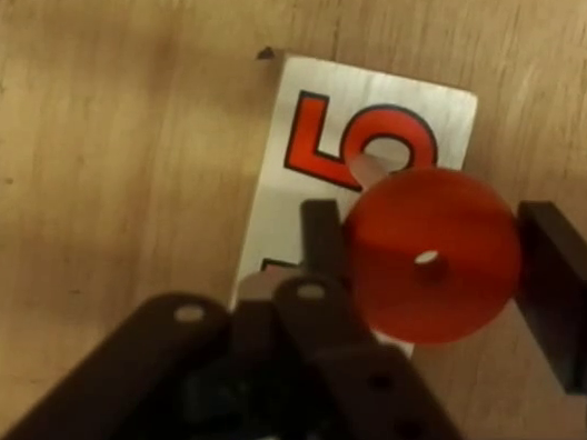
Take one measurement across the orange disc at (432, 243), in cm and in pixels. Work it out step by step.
Physical span: about 3.5 cm
Opposite edges: (422, 169), (446, 341)
Span in the image = sqrt((446 - 422)^2 + (341 - 169)^2) = 174 px
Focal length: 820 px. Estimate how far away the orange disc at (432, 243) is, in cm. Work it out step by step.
Distance = focal length * physical span / span in the image = 820 * 3.5 / 174 = 16.5 cm
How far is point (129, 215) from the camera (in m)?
0.230
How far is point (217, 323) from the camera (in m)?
0.117
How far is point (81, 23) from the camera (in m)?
0.219
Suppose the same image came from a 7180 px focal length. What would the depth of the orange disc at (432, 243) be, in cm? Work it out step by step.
Distance = focal length * physical span / span in the image = 7180 * 3.5 / 174 = 144.4 cm
